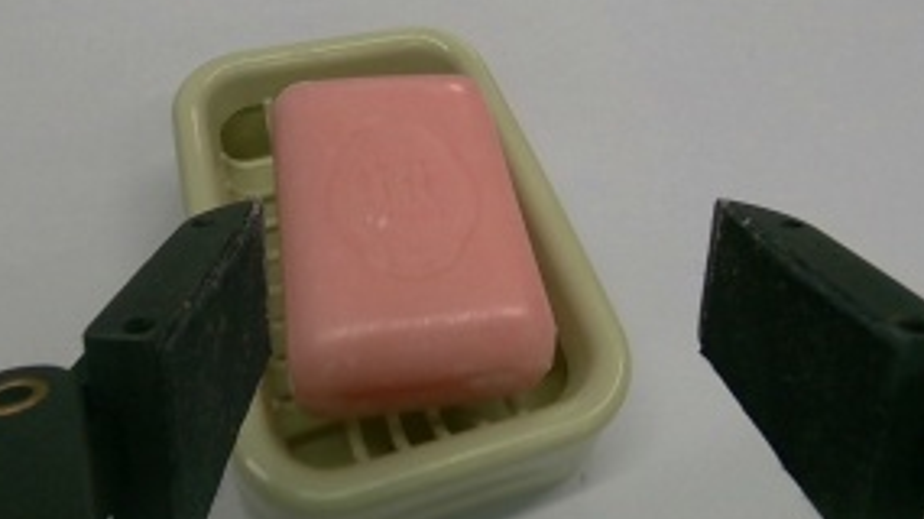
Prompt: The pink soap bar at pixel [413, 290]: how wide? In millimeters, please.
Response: Approximately 50 millimeters.

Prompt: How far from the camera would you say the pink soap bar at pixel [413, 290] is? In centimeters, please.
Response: Approximately 13.6 centimeters.

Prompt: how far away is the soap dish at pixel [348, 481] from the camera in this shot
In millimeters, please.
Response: Approximately 129 millimeters.

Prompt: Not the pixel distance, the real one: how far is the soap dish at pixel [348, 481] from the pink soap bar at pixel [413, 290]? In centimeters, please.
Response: Approximately 3.7 centimeters.

